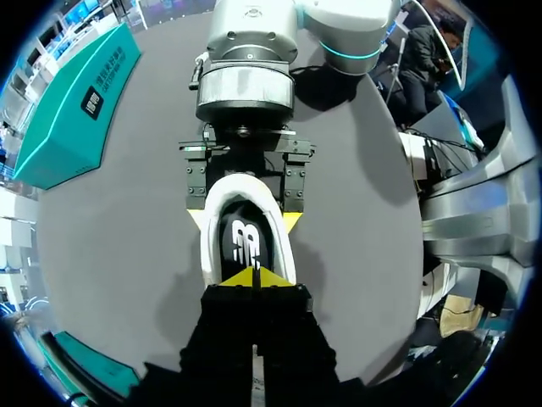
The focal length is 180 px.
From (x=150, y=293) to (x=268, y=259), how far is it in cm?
19.0

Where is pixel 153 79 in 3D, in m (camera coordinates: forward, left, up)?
(0.263, 0.242, 0.268)

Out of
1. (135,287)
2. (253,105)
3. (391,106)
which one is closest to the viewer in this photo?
(253,105)

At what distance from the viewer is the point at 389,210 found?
255 millimetres

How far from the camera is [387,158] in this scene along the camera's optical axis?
273 mm

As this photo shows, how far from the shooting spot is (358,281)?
230mm

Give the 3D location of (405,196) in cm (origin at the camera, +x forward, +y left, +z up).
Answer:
(26.4, -26.5, 1.2)

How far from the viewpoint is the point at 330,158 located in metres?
0.26

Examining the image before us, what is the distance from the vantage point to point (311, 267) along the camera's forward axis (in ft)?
0.75

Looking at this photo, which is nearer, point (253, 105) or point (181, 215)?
point (253, 105)

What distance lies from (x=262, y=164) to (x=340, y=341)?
12.22 inches

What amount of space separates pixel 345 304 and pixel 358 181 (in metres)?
0.20

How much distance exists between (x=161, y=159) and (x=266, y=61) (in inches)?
8.09

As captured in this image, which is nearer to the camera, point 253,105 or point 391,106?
point 253,105

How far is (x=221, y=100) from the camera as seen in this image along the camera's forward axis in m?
0.08

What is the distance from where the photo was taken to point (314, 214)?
0.24 metres

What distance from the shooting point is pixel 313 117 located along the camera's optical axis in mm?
271

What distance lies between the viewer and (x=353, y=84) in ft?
0.98

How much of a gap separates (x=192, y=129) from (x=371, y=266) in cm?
35.6

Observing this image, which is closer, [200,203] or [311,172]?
[200,203]

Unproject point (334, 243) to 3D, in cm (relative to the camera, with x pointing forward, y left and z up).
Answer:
(23.8, -9.9, -5.8)

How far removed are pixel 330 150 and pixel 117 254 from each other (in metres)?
0.38

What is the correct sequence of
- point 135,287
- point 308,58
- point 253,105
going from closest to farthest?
point 253,105 → point 135,287 → point 308,58
